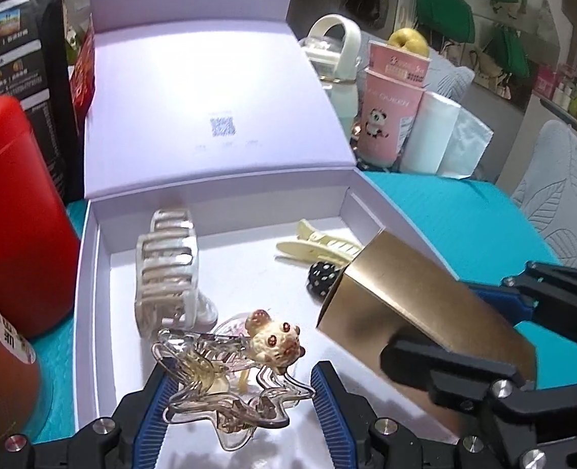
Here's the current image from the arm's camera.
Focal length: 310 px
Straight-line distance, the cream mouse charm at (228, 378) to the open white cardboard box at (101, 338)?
103 millimetres
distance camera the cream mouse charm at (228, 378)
93 millimetres
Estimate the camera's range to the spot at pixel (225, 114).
244 millimetres
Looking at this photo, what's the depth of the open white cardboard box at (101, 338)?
147 millimetres
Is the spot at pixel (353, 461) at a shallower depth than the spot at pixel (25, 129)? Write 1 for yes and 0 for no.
1
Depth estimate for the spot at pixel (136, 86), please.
229 millimetres
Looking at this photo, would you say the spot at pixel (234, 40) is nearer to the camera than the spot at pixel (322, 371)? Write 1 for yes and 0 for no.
0
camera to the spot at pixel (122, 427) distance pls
62 millimetres
